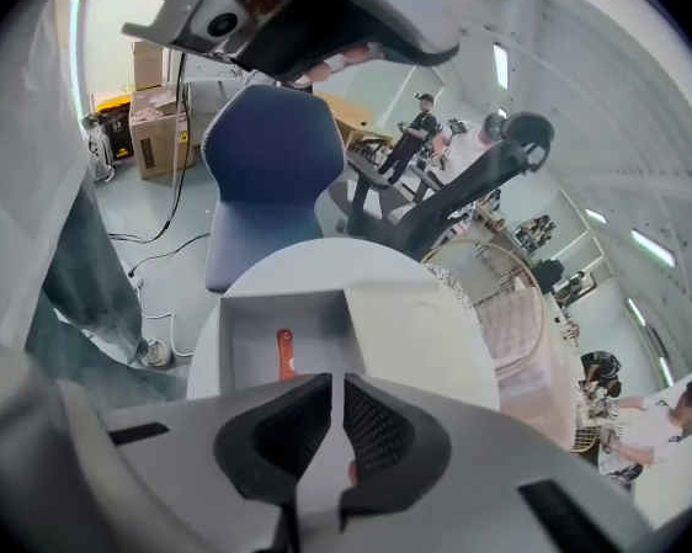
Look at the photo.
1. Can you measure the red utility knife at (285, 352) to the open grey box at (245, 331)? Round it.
0.05 meters
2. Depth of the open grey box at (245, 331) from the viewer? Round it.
0.18 meters
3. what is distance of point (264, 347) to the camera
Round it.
0.18 meters
